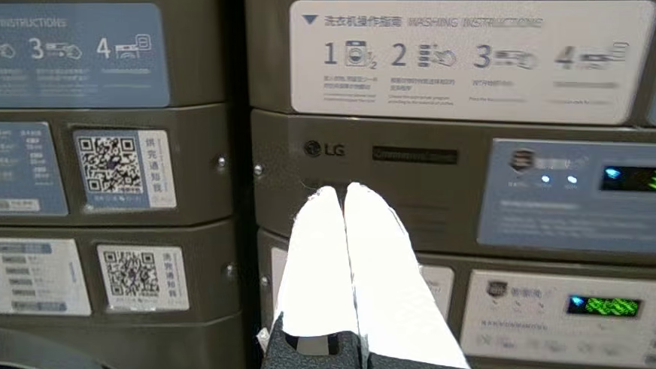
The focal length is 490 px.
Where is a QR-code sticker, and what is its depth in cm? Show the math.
Location: (144, 273)
Endpoints: (104, 278), (184, 278)
Size in pixels = 184 - 104 = 80 px
Actual size: about 9.6 cm
Distance from the camera = focal length * actual size / size in pixels = 490 * 9.6 / 80 = 58.8 cm
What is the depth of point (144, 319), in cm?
60.4
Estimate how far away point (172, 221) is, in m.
0.546
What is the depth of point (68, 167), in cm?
51.7
